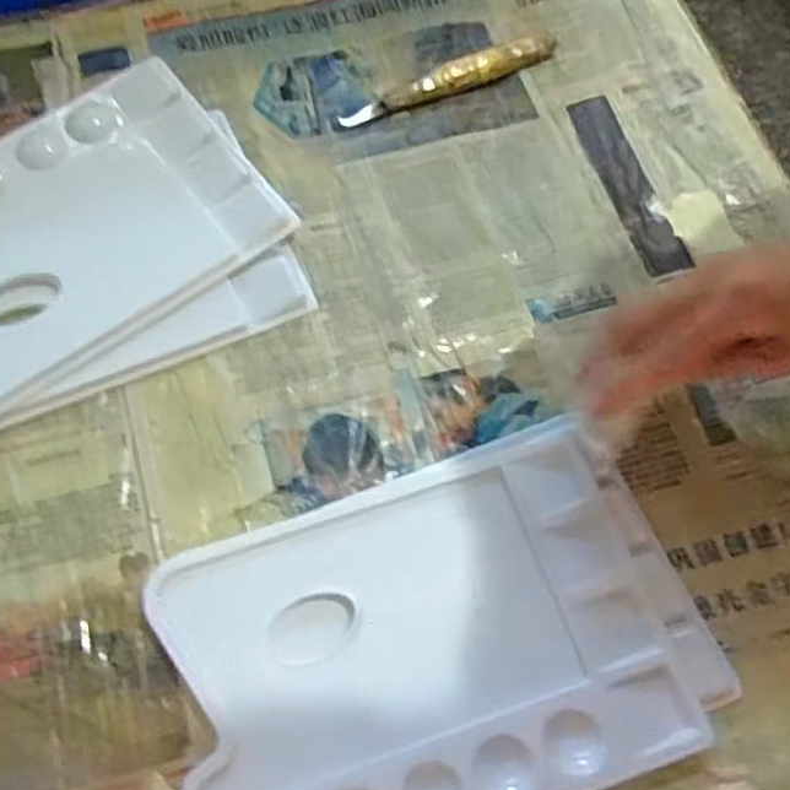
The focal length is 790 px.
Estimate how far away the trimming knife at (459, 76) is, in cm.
51.5
